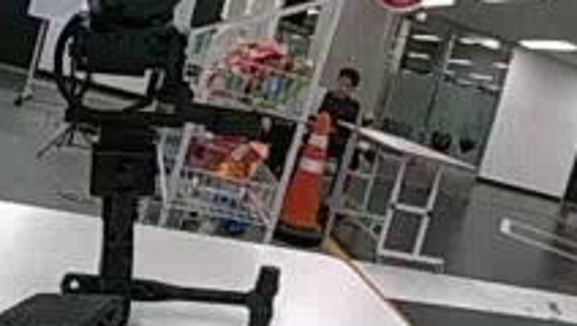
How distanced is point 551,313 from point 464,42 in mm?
3191

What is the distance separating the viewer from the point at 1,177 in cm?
347.1

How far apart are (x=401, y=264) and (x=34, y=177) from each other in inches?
89.59

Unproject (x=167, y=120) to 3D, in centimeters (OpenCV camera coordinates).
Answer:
(-10.8, -3.9, 54.6)

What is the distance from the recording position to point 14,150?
411.0cm

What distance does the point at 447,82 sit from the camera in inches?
232.17

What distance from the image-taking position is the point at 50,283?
0.63 m

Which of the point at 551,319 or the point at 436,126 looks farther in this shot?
the point at 436,126

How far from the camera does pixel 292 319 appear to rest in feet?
2.26

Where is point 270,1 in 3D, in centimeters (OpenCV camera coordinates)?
(-5.8, -54.7, 197.0)

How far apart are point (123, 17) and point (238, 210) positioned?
1.03 meters

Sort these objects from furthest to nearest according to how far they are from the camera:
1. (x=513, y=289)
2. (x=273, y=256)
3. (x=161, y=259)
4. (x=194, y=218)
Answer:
1. (x=513, y=289)
2. (x=194, y=218)
3. (x=273, y=256)
4. (x=161, y=259)

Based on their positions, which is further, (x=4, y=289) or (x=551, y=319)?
(x=551, y=319)

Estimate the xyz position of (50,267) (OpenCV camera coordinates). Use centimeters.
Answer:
(-25.4, 11.1, 66.6)

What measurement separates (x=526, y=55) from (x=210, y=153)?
520.0 cm

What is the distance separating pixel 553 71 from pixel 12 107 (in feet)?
17.49

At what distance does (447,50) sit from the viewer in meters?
5.86

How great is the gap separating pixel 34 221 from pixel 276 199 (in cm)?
71.0

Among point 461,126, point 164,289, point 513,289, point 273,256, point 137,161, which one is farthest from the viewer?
point 461,126

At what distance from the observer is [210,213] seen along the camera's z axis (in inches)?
58.45

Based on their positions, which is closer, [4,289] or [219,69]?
[4,289]

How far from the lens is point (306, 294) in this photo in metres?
0.77

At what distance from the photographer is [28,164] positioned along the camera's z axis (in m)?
3.84
